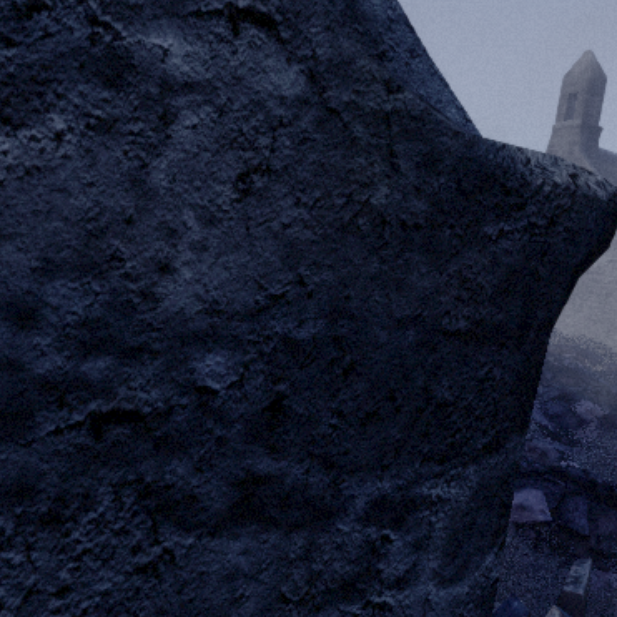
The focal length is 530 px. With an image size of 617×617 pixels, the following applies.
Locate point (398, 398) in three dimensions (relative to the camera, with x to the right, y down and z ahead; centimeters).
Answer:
(20, 19, 113)

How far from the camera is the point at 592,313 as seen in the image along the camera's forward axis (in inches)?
817

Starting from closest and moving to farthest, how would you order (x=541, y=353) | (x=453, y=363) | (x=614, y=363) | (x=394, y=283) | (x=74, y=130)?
(x=74, y=130), (x=394, y=283), (x=453, y=363), (x=541, y=353), (x=614, y=363)

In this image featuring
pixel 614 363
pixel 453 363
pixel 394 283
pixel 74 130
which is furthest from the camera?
pixel 614 363

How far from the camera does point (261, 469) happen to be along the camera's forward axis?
1.07m

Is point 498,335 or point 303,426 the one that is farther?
point 498,335

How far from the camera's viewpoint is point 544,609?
13.5 feet

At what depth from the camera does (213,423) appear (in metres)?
1.03

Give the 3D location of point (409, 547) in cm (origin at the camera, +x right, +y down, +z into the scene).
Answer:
(24, 54, 122)

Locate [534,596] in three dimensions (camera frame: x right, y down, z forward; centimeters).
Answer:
(186, 234, 422)

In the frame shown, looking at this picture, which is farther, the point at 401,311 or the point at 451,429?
the point at 451,429

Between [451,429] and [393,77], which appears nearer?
[393,77]

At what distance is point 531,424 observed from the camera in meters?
9.06

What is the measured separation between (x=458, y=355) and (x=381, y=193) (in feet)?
1.33

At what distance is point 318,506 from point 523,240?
28.8 inches

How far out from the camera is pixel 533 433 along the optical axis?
8903 millimetres

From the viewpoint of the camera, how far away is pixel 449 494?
4.02 feet

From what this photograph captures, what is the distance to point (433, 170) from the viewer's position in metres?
1.02

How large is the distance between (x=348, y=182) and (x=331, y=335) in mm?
299

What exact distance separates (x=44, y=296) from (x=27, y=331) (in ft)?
0.20

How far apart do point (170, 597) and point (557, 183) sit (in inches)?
47.0

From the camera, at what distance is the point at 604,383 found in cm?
1168

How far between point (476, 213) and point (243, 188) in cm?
50
